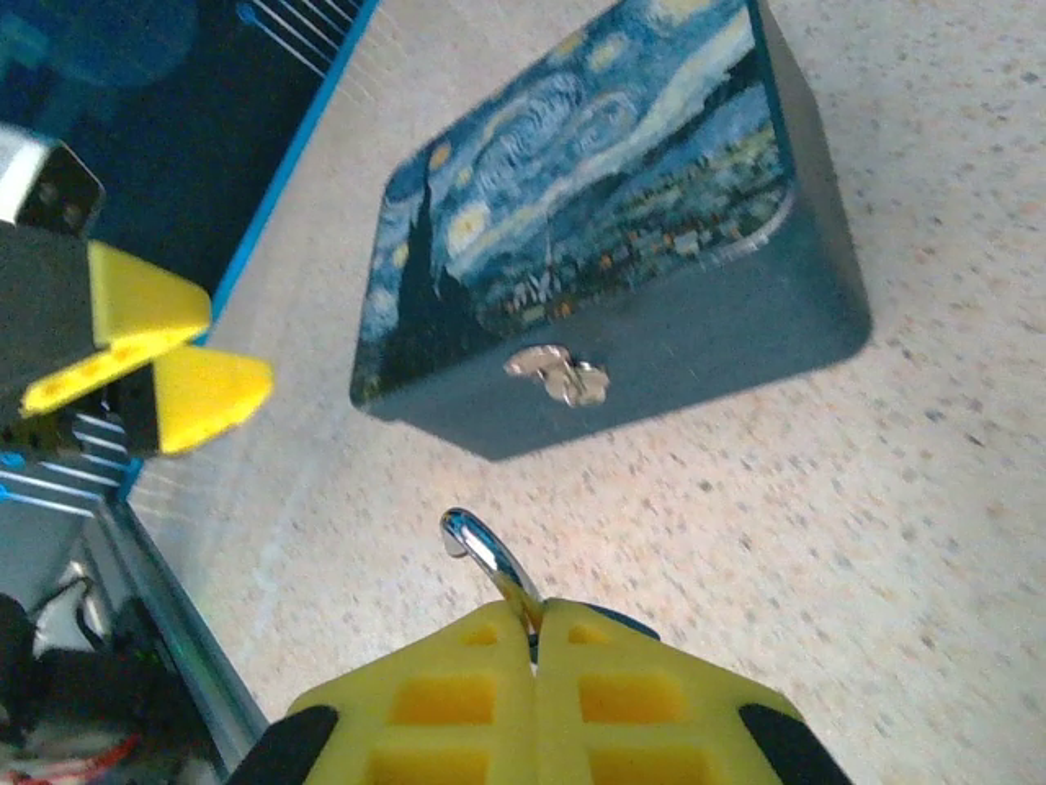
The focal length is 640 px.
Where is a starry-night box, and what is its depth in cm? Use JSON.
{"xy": [618, 246], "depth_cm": 17.9}
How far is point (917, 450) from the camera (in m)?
0.18
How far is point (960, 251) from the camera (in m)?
0.19
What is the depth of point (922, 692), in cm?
15.8
